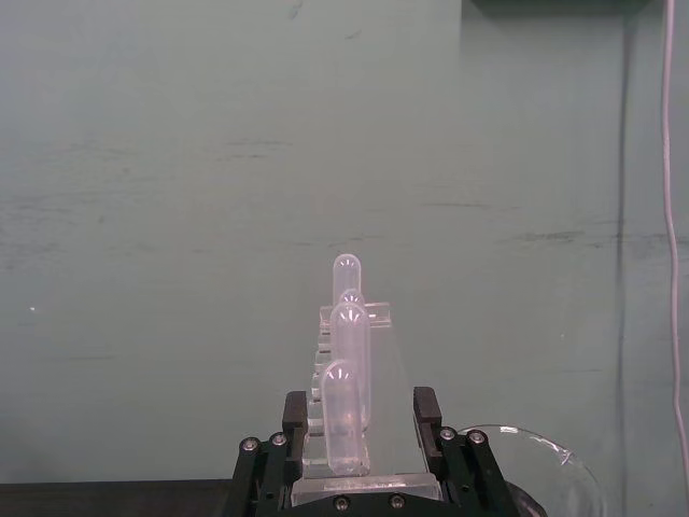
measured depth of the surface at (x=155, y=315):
63.4 centimeters
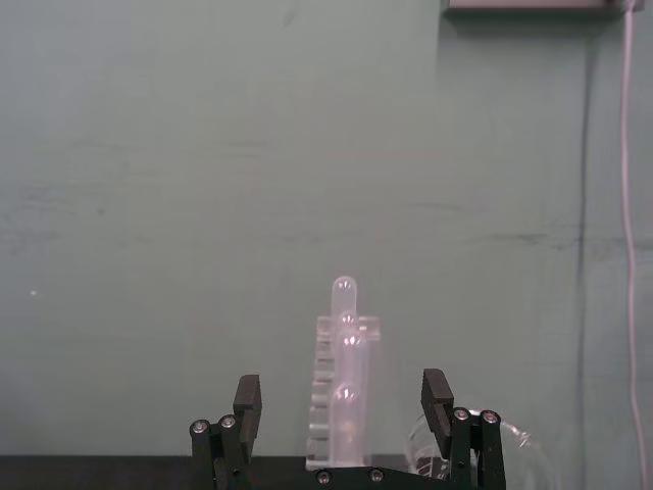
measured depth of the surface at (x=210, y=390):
71.0 centimeters
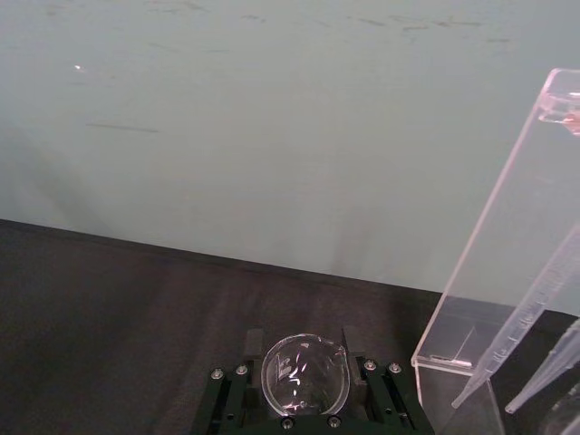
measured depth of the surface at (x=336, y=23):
41.9 centimeters
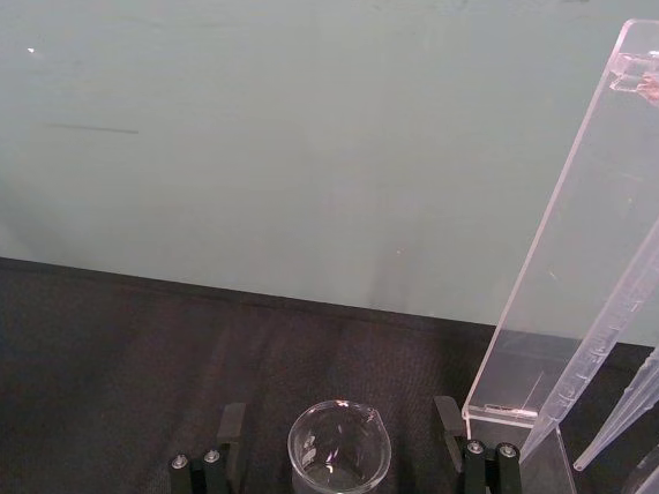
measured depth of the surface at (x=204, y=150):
54.7 centimeters
